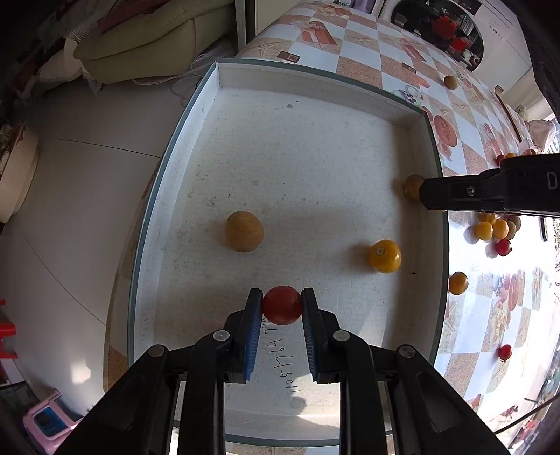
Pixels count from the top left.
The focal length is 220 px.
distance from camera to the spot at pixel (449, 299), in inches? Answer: The spot at pixel (449, 299) has a depth from the camera of 6.1 inches.
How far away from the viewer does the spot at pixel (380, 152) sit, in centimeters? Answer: Looking through the camera, the spot at pixel (380, 152) is about 17.1 centimeters away.
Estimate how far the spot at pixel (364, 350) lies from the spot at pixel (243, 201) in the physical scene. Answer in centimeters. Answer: As the crow flies, the spot at pixel (243, 201) to the spot at pixel (364, 350) is 12.2 centimeters.
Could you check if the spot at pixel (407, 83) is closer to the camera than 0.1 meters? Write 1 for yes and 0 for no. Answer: 0
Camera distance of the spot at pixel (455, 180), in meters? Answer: Looking through the camera, the spot at pixel (455, 180) is about 0.085 meters away.
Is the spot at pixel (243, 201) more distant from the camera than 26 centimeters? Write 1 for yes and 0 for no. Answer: 0
